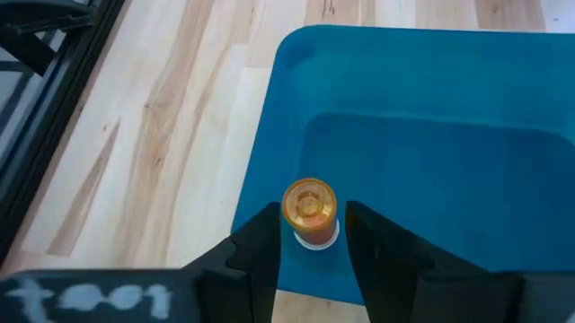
- How far back from the lens is the small orange bottle, in meters? A rough figure will do. Reply in plain English.
- I'd say 0.11 metres.
